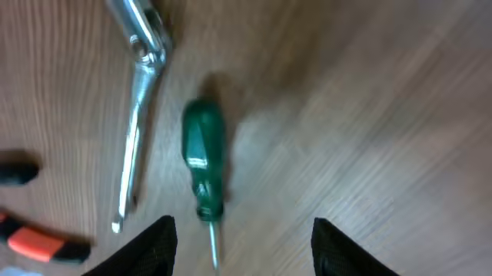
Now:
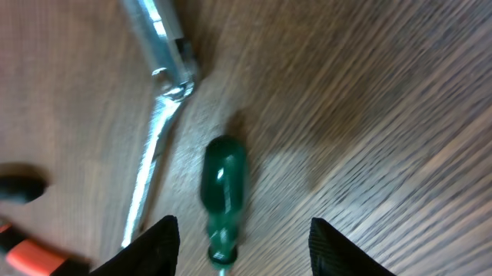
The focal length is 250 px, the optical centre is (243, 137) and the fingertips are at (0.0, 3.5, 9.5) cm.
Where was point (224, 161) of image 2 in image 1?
[200, 119]
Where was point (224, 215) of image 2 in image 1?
[207, 172]
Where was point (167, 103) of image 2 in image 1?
[144, 71]
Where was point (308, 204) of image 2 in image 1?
[281, 157]
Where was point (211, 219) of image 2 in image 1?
[195, 175]
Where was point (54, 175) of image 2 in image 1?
[47, 157]
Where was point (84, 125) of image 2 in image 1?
[71, 104]
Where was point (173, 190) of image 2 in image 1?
[160, 158]
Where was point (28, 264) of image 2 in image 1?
[28, 249]
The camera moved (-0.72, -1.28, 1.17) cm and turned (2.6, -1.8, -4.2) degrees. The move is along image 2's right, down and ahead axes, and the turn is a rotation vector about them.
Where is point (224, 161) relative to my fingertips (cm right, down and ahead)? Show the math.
Match in image 1: (200, 119)
Lens distortion: small
Corrected for the turn = (200, 119) rotated by (-2.6, 1.8, 4.2) degrees = (209, 128)
Shift in y = 128 − 161 = -33 px
Pixels from centre = 128 − 137 = -9 px
Depth = (focal length × move down − pixels from centre × move ahead) / shift = (250 × (-1.28) − (-9) × 1.17) / (-33) = (-320 − (-10.53)) / (-33) = -309.47 / (-33) = 9.4 cm
Right of the camera = (x − centre x) × depth / focal length = (224 − 243) × 9.4 / 250 = -0.7 cm
Down from the camera = (y − centre y) × depth / focal length = (161 − 137) × 9.4 / 250 = 0.9 cm
Offset = (right, down, depth) − fingertips = (-0.7, 0.9, 9.4) − (0.0, 3.5, 9.5) = (-0.7, -2.6, -0.1) cm
Between the fingers? no
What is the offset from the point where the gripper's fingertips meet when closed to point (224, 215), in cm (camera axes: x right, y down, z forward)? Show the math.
Match in image 1: (207, 172)
Lens distortion: small
Corrected for the turn = (207, 172) rotated by (-2.6, 1.8, 4.2) degrees = (212, 181)
Shift in y = 181 − 215 = -34 px
Pixels from centre = 181 − 137 = 44 px
Depth = (focal length × move down − pixels from centre × move ahead) / shift = (250 × (-1.28) − 44 × 1.17) / (-34) = (-320 − 51.48) / (-34) = -371.48 / (-34) = 10.9 cm
Right of the camera = (x − centre x) × depth / focal length = (224 − 243) × 10.9 / 250 = -0.8 cm
Down from the camera = (y − centre y) × depth / focal length = (215 − 137) × 10.9 / 250 = 3.4 cm
Offset = (right, down, depth) − fingertips = (-0.8, 3.4, 10.9) − (0.0, 3.5, 9.5) = (-0.8, -0.1, 1.4) cm
Between the fingers? maybe
